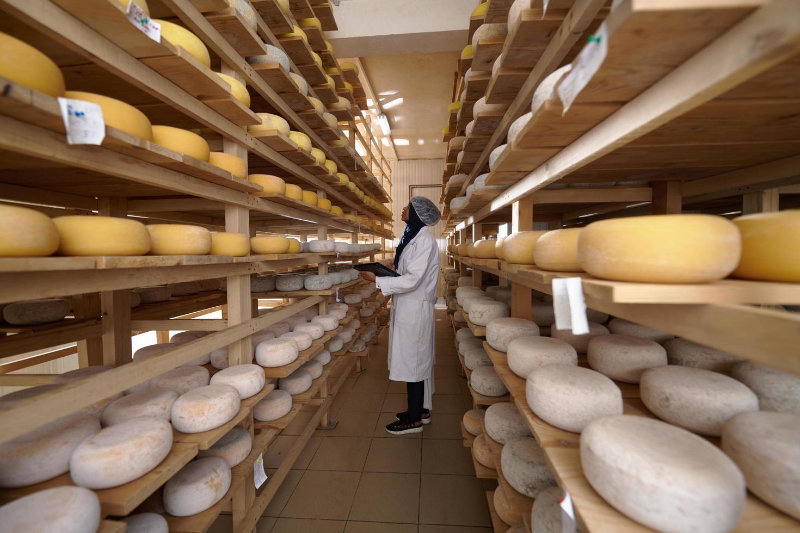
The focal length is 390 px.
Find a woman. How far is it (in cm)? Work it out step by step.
Position in the image: (413, 313)
Edge pixels: (410, 432), (416, 197)
Apparent span = sqrt((416 - 410)^2 + (432 - 197)^2) = 235 px
True span ≈ 142.5 cm
Depth = focal length * true span / apparent span = 390 * 142.5 / 235 = 236.5 cm
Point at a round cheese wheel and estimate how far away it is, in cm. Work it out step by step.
Position in the image: (695, 398)
Edge pixels: (640, 388), (757, 408)
Apparent span = sqrt((757 - 640)^2 + (408 - 388)^2) = 119 px
True span ≈ 26.0 cm
Depth = focal length * true span / apparent span = 390 * 26.0 / 119 = 85.2 cm
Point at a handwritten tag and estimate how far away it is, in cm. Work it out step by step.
Position in the image: (82, 122)
Edge pixels: (60, 97), (99, 144)
Apparent span = sqrt((99 - 60)^2 + (144 - 97)^2) = 61 px
True span ≈ 12.4 cm
Depth = focal length * true span / apparent span = 390 * 12.4 / 61 = 79.3 cm
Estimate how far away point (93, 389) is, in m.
0.887
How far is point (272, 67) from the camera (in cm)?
162.7
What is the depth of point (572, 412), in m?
0.913
